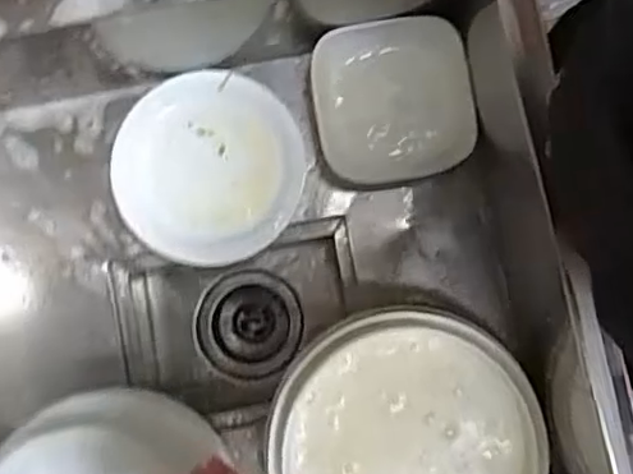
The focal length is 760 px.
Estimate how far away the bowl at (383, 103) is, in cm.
73.9
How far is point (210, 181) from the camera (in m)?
0.749
